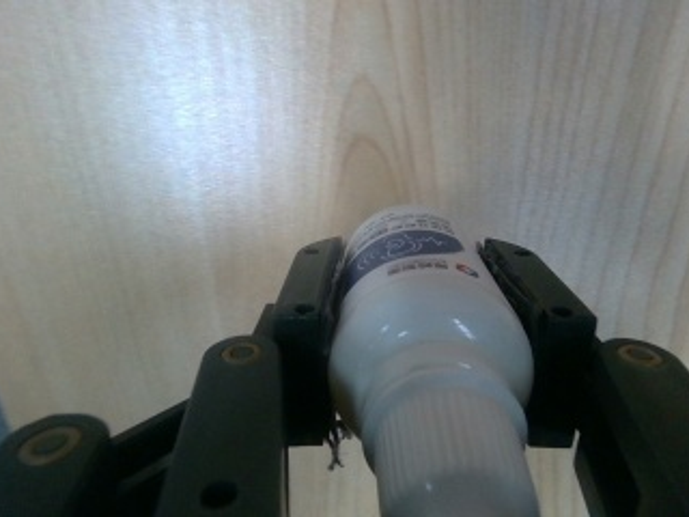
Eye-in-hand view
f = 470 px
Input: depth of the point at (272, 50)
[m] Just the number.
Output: 0.119
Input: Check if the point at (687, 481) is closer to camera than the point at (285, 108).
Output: Yes
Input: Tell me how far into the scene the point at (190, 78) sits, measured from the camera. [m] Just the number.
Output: 0.122
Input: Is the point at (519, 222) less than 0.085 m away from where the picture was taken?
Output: No
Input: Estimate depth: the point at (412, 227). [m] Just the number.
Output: 0.090
